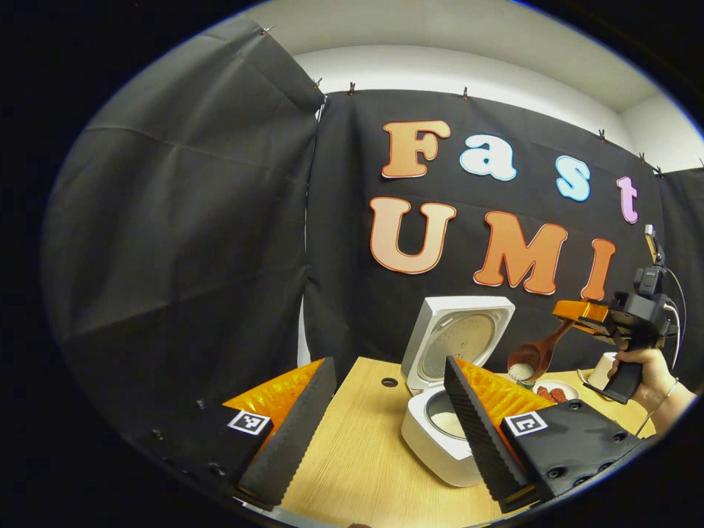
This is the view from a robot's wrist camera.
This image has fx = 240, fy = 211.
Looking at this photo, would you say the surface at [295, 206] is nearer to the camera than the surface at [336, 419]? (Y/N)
N

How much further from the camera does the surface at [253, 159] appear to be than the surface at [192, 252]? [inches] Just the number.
5.4

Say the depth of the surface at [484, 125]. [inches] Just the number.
27.5

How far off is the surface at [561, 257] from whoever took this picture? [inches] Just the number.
24.9

